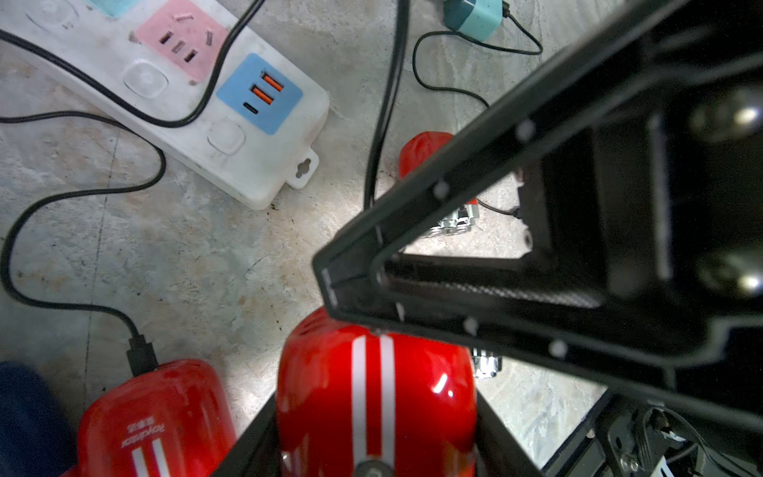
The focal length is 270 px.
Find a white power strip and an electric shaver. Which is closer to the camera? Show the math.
White power strip: at (247, 165), depth ≈ 14.2 cm
Electric shaver: at (371, 396), depth ≈ 6.3 cm
Compare the depths: 6.3 < 14.2
Closer to the camera: electric shaver
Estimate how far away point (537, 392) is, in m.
0.23
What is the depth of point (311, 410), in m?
0.06
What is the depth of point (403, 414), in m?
0.06
